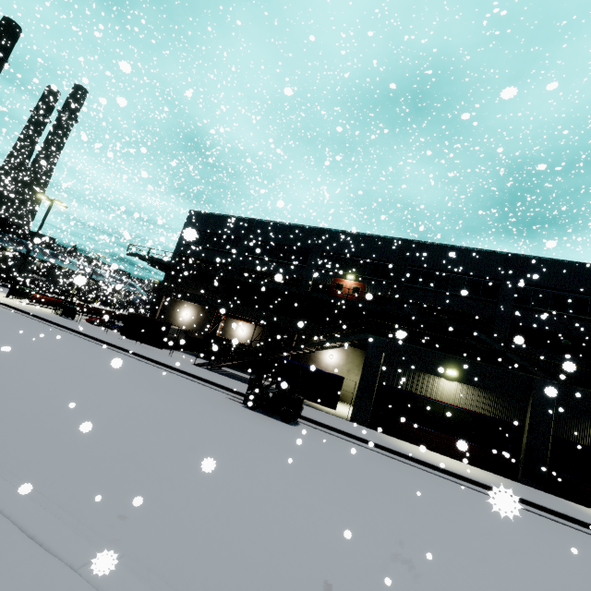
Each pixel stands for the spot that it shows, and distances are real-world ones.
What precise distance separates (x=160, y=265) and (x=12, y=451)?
3099 cm

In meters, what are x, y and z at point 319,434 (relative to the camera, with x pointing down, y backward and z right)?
(5.95, -12.66, 1.05)

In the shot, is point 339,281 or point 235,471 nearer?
point 235,471

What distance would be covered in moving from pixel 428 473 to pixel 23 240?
237 feet

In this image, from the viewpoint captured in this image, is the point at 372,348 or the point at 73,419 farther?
the point at 372,348

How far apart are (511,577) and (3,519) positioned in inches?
344

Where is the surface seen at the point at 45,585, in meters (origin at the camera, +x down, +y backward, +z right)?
(2.81, -2.86, -2.42)

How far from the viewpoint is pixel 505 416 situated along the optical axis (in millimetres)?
14602

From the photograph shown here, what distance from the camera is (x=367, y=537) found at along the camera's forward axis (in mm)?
5848

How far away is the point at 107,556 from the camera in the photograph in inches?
82.3

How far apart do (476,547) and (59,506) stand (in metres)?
8.42

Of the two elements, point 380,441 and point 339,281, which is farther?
point 339,281

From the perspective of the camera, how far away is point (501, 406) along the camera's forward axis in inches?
580

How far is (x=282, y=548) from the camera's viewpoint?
15.7 ft

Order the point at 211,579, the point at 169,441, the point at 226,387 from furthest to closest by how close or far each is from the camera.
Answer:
the point at 226,387
the point at 169,441
the point at 211,579

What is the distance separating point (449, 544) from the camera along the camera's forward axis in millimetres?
6559

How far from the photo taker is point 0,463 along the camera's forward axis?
4867 millimetres

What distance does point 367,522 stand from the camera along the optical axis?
6.45 metres

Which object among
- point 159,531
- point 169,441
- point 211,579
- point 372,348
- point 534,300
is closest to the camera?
point 211,579

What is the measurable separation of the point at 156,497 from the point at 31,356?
1016cm

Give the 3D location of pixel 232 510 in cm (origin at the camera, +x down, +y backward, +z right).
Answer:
(397, -546, -117)

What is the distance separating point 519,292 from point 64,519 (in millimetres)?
28072

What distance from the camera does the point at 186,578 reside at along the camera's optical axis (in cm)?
373
